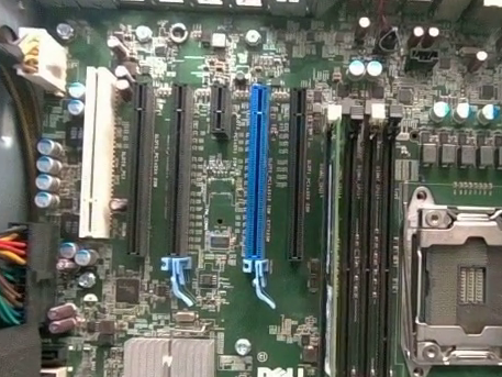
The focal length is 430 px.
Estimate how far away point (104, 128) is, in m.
0.220
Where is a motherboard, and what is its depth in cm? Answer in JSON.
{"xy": [365, 195], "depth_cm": 23.0}
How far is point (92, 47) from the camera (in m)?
0.230
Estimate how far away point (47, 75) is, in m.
0.213
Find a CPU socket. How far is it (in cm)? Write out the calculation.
Position in the image: (475, 299)
Opposite edges: (475, 365), (477, 206)
Size in the image = sqrt((477 - 475)**2 + (365 - 206)**2) = 159 px
True size ~ 8.4 cm
Depth = focal length * true size / size in the image = 430 * 8.4 / 159 = 22.7 cm
